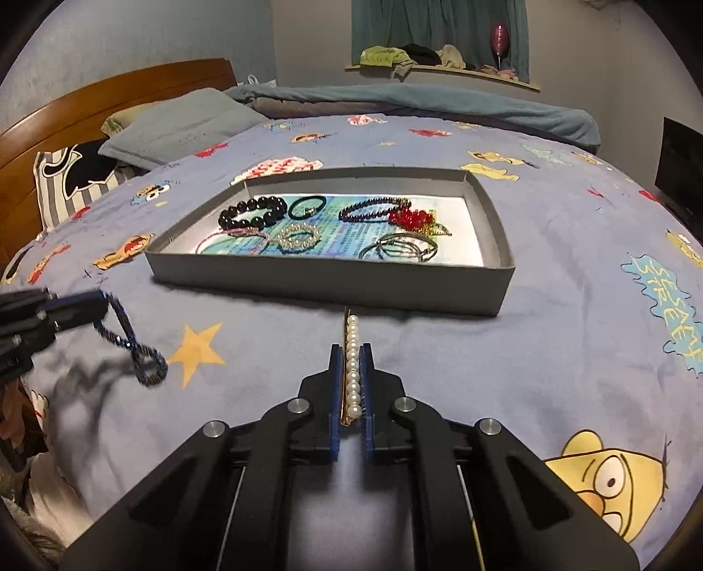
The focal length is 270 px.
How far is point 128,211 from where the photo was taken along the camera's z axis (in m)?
0.403

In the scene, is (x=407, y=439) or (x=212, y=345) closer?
(x=407, y=439)

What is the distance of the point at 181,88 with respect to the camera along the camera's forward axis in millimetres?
962

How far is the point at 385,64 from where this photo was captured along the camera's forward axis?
5.111ft

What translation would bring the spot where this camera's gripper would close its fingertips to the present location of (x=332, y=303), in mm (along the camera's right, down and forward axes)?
(-11, -27, 39)

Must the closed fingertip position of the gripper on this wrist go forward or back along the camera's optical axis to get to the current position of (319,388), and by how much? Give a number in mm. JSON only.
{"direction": "back", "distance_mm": 39}

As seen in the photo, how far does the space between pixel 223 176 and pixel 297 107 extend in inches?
32.86

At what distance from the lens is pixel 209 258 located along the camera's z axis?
6.74 inches

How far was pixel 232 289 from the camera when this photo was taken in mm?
186

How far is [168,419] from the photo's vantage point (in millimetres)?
121

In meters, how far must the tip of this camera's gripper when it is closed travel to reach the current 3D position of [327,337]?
0.027

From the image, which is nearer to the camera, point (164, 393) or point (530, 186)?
point (164, 393)

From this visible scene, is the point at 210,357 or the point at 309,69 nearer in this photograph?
the point at 210,357

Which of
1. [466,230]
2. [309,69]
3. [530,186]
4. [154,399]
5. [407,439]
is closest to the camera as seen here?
[407,439]

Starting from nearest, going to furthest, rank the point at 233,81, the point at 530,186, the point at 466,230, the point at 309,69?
the point at 466,230, the point at 530,186, the point at 233,81, the point at 309,69

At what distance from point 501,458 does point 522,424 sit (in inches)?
2.37

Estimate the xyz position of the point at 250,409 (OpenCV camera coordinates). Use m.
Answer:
(-0.051, 0.064, 0.125)

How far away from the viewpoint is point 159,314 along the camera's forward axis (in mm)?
179

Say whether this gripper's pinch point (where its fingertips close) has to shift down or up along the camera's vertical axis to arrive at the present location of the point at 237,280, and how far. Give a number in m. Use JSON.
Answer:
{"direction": "up", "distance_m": 0.041}

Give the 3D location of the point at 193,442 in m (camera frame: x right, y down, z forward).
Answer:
(-0.043, 0.043, 0.057)

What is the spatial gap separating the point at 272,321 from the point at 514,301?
15.6cm

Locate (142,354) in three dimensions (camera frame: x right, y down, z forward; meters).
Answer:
(-0.151, 0.049, 0.151)

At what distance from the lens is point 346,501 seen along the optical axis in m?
0.088

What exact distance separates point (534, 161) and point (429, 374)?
23.17 inches

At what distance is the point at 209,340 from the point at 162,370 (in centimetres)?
4.1

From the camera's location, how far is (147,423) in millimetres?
117

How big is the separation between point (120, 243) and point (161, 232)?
3.60 inches
